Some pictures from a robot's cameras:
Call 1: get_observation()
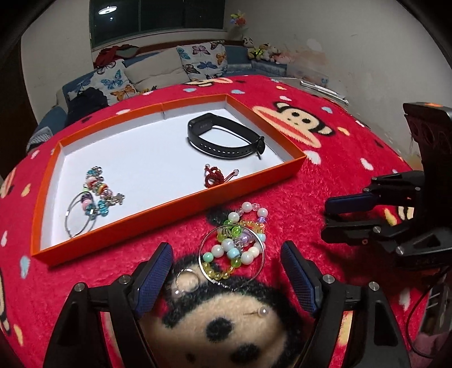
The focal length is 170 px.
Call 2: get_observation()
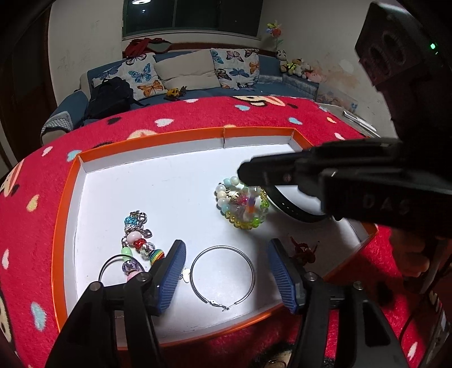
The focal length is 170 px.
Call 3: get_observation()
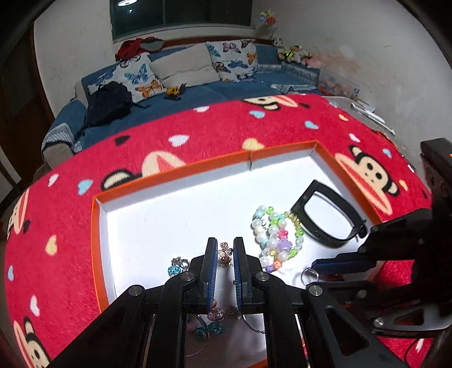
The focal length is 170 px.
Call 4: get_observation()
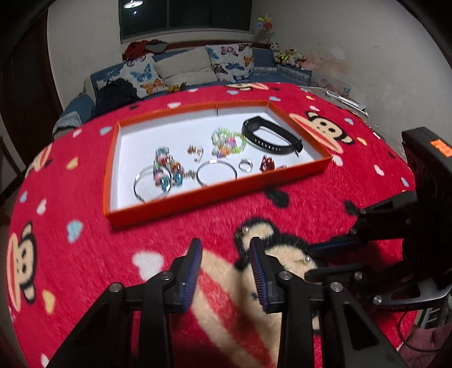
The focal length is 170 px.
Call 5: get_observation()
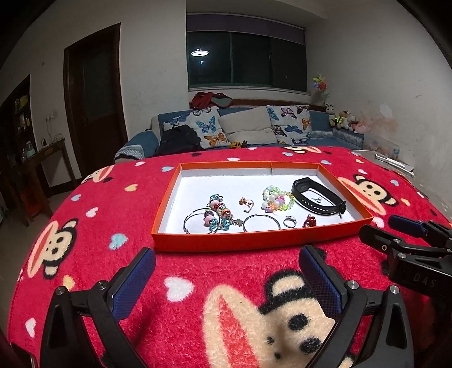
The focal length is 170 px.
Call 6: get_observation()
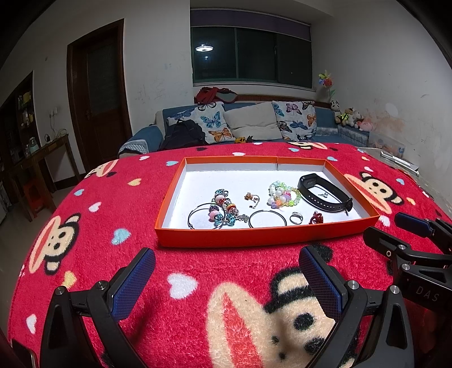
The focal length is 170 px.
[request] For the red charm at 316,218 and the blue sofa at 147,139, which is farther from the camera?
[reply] the blue sofa
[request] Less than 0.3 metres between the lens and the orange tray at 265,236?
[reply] yep
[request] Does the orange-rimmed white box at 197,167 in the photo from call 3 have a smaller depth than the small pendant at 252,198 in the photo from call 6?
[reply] yep
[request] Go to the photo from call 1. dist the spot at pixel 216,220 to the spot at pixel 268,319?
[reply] 0.093 metres
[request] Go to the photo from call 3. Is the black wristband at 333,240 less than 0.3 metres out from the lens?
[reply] yep
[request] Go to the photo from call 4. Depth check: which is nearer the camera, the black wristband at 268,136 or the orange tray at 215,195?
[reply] the orange tray
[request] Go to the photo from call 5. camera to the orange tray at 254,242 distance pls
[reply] 0.185 metres
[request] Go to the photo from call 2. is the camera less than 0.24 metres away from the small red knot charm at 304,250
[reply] yep
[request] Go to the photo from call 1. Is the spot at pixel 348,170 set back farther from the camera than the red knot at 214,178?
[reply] yep
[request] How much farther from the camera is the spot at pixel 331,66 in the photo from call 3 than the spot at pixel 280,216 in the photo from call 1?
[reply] 1.124 metres
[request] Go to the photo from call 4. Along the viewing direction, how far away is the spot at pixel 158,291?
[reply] 0.067 metres
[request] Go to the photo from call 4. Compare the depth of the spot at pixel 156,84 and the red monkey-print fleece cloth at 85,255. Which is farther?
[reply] the spot at pixel 156,84
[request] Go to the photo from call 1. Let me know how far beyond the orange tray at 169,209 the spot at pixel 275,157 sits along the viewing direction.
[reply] 0.087 metres
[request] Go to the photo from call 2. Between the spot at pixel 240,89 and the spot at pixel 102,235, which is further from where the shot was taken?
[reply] the spot at pixel 240,89
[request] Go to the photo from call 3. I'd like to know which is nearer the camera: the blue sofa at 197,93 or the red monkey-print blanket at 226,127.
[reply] the red monkey-print blanket
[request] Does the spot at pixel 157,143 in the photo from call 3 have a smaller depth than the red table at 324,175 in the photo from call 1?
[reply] nope
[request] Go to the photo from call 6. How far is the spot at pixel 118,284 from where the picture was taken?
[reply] 0.061 metres
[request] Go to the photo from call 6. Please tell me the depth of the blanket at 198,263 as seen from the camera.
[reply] 0.174 metres
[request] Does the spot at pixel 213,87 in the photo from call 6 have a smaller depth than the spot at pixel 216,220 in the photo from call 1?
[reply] nope
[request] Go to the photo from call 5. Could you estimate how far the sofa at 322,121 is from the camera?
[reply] 1.955 metres
